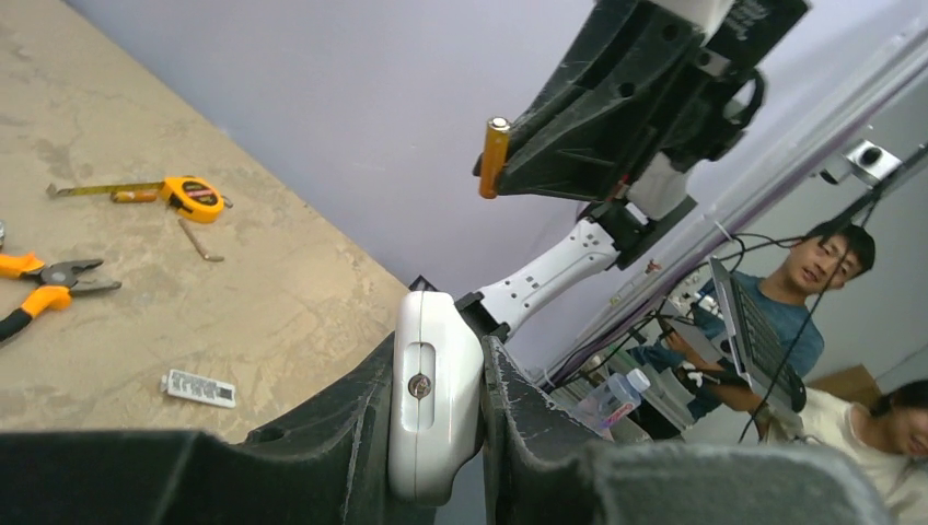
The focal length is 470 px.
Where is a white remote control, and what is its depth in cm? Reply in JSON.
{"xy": [192, 387], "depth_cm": 37.1}
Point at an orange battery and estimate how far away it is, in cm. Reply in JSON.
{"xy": [497, 125], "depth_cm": 20.4}
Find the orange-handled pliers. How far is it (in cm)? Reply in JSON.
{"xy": [56, 278], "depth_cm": 34.9}
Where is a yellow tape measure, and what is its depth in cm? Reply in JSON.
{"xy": [188, 194], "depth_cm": 51.8}
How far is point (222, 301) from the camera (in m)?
0.468
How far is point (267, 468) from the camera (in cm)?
4.2
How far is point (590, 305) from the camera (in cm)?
85.6
